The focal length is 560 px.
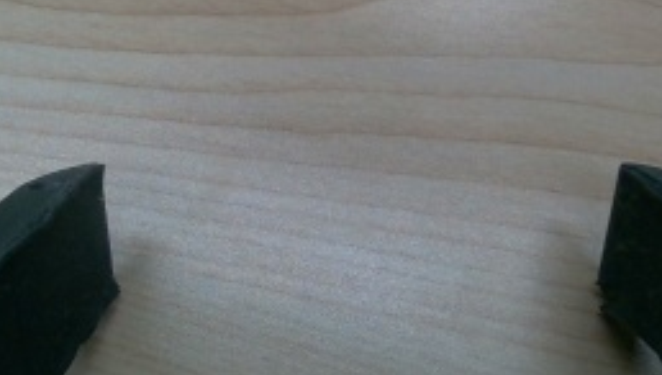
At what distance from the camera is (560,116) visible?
0.374ft

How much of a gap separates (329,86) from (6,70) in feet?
0.230

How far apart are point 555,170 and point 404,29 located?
0.144ft

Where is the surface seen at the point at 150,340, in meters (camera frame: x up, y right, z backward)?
(-0.026, -0.031, -0.094)

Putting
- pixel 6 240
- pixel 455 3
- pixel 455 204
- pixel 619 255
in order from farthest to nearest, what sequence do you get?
pixel 455 3 → pixel 455 204 → pixel 619 255 → pixel 6 240

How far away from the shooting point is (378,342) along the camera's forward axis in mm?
95

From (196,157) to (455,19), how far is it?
6.5 centimetres

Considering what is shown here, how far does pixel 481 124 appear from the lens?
113 mm

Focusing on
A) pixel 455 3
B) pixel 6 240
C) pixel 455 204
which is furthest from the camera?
pixel 455 3

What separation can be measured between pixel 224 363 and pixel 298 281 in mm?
18

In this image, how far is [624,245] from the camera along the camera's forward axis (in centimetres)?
8.2

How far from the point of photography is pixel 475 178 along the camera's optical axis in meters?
0.108

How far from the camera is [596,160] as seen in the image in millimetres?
110

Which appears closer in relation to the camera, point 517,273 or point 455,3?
point 517,273

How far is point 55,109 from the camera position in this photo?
0.113 meters

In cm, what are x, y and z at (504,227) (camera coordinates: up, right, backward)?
(-0.7, 3.2, -10.4)

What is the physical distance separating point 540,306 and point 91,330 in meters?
0.073

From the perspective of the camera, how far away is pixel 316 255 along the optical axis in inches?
3.98

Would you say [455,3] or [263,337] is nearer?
[263,337]

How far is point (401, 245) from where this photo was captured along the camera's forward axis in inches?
4.03

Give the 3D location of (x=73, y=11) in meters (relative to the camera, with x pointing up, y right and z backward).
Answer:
(0.040, -0.059, -0.124)

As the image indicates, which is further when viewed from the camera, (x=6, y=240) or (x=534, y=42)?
(x=534, y=42)
